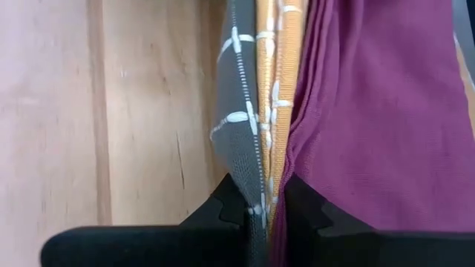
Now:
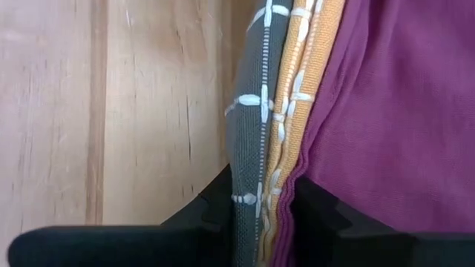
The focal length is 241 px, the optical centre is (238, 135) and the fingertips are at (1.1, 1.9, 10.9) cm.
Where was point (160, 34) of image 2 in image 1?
[150, 82]
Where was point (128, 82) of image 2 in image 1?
[126, 127]
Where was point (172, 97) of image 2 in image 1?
[164, 134]
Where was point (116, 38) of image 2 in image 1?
[113, 92]
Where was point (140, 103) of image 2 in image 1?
[137, 144]
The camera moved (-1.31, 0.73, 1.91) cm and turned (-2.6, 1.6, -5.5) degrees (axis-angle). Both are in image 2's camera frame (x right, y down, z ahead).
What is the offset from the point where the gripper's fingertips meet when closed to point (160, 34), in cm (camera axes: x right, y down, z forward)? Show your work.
Match in image 1: (150, 82)
Lens distortion: small
Without the rotation = (150, 82) rotated by (2.6, -1.6, 5.5) degrees = (147, 61)
Shift in y = 61 - 34 = 27 px
Pixels from centre = 61 - 135 = -74 px
Depth = (focal length * move down - pixels from centre * move ahead) / shift = (241 * 0.73 - (-74) * 1.91) / 27 = (175.93 - (-141.34)) / 27 = 317.27 / 27 = 11.8 cm
Right of the camera = (x - centre x) * depth / focal length = (160 - 238) * 11.8 / 241 = -3.8 cm
Down from the camera = (y - centre y) * depth / focal length = (34 - 135) * 11.8 / 241 = -4.9 cm
Offset = (right, down, depth) - fingertips = (-3.8, -4.9, 11.8) - (1.1, 1.9, 10.9) = (-4.9, -6.8, 0.9) cm
Between the fingers? no
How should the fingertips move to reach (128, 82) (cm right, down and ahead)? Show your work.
Match in image 1: (126, 127)
Lens distortion: small
Without the rotation = (126, 127) rotated by (2.6, -1.6, 5.5) degrees = (119, 105)
Shift in y = 105 - 82 = 23 px
Pixels from centre = 105 - 135 = -30 px
Depth = (focal length * move down - pixels from centre * move ahead) / shift = (241 * 0.73 - (-30) * 1.91) / 23 = (175.93 - (-57.3)) / 23 = 233.23 / 23 = 10.1 cm
Right of the camera = (x - centre x) * depth / focal length = (128 - 238) * 10.1 / 241 = -4.6 cm
Down from the camera = (y - centre y) * depth / focal length = (82 - 135) * 10.1 / 241 = -2.2 cm
Offset = (right, down, depth) - fingertips = (-4.6, -2.2, 10.1) - (1.1, 1.9, 10.9) = (-5.7, -4.1, -0.8) cm
Between the fingers? no
